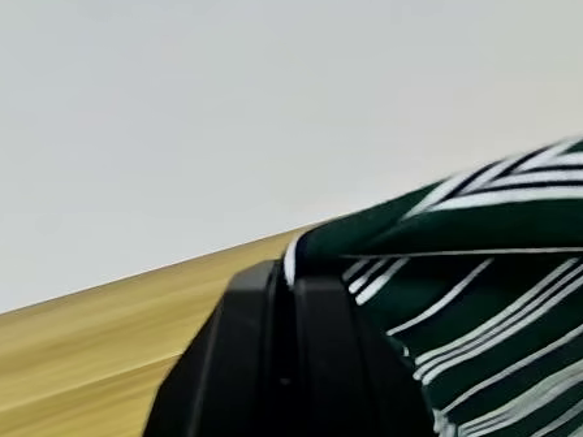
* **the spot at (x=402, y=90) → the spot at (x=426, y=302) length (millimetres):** 446
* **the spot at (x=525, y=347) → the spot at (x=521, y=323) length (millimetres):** 9
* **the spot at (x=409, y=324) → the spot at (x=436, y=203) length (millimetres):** 31
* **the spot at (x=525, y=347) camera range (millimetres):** 108
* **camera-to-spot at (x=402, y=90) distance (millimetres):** 500
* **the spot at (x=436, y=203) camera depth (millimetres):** 97
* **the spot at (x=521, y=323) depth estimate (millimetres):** 105
